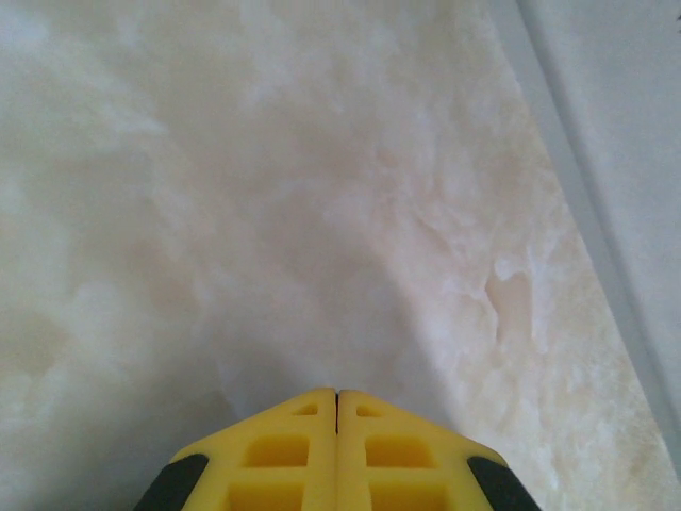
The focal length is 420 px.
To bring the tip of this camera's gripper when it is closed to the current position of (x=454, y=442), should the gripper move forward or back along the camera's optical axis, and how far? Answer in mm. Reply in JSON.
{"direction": "back", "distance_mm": 25}

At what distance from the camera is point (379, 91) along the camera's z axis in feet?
0.445

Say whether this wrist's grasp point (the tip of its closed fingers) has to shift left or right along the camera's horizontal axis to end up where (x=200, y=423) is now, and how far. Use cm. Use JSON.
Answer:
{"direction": "left", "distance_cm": 4.0}

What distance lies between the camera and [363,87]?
5.21 inches

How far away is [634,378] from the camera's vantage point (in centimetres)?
25.2

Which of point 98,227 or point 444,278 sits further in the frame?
point 444,278

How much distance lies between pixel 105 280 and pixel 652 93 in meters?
0.221

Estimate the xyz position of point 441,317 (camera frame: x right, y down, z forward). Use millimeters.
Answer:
(42, 23, 163)

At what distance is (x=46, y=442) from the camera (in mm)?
103

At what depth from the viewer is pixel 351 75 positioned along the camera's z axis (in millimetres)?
130

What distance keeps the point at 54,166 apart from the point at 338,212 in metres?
0.077

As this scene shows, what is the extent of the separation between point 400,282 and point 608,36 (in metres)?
0.137

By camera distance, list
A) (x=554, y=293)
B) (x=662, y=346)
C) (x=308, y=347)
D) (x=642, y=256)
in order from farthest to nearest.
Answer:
1. (x=662, y=346)
2. (x=642, y=256)
3. (x=554, y=293)
4. (x=308, y=347)

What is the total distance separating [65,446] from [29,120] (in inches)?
3.12

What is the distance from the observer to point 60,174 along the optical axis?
0.096 m

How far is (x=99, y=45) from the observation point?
0.317ft

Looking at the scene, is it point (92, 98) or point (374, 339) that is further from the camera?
point (374, 339)

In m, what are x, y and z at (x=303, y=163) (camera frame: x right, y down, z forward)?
(-0.009, -0.029, 0.126)

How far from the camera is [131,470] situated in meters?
0.114

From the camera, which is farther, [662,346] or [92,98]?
[662,346]

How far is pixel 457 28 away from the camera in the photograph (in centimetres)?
14.8

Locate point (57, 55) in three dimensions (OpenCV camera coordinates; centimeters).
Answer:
(-6.2, -4.6, 9.3)

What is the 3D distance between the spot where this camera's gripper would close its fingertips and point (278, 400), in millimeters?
45

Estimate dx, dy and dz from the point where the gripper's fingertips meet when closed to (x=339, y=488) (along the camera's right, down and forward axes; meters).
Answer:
(0.000, -0.003, -0.037)

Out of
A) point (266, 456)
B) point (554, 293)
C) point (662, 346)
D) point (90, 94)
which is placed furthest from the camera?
point (662, 346)

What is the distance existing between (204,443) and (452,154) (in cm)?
12.8

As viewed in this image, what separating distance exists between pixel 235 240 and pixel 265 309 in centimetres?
2.3
